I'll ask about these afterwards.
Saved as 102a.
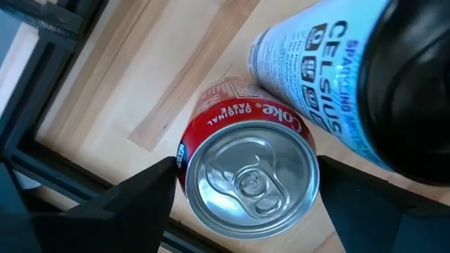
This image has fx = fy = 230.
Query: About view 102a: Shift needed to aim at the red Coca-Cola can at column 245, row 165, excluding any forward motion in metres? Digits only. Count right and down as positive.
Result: (0.00, -0.01)
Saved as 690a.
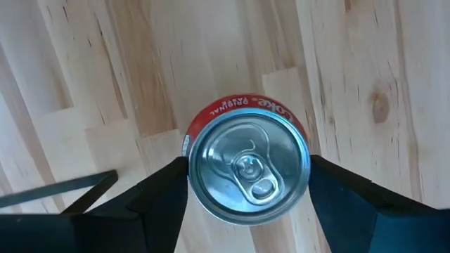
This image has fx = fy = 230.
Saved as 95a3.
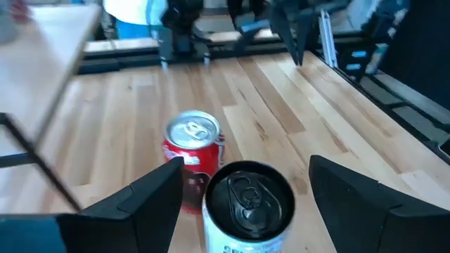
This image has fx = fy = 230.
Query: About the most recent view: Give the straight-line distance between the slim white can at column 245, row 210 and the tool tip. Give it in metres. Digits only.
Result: 0.03
